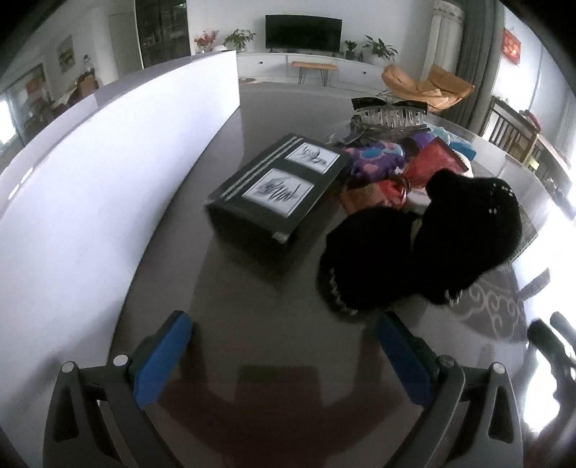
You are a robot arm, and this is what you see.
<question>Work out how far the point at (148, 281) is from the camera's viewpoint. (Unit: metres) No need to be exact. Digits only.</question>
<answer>0.13</answer>
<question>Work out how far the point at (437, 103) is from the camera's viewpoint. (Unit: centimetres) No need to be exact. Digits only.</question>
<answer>115</answer>
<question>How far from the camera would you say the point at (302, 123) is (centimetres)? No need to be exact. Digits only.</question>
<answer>27</answer>
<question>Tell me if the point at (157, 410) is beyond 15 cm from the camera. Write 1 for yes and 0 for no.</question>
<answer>0</answer>
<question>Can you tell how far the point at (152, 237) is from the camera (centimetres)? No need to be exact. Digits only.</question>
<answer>15</answer>
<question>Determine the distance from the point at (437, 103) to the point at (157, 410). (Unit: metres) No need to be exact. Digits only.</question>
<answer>2.07</answer>
